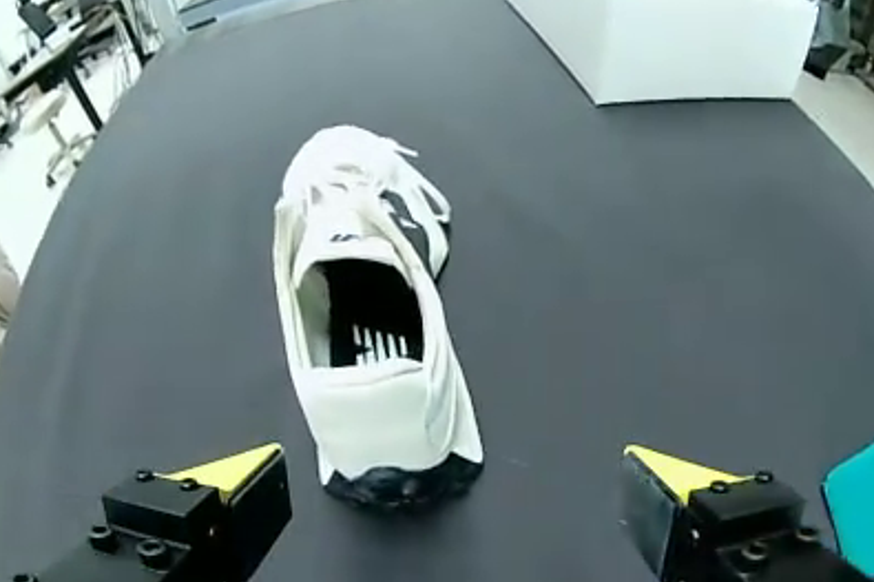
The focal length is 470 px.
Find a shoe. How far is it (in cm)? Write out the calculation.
Position in the image: (361, 217)
Edges: (284, 330), (442, 309)
Apparent size = √((442 - 284)² + (330 - 309)²) = 159 px
True size ≈ 7.8 cm
Distance from the camera = focal length · true size / apparent size = 470 · 7.8 / 159 = 23.1 cm
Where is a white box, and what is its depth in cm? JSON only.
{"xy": [647, 12], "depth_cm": 35.8}
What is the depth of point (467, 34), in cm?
56.6
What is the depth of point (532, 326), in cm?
29.8
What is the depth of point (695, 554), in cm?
6.4
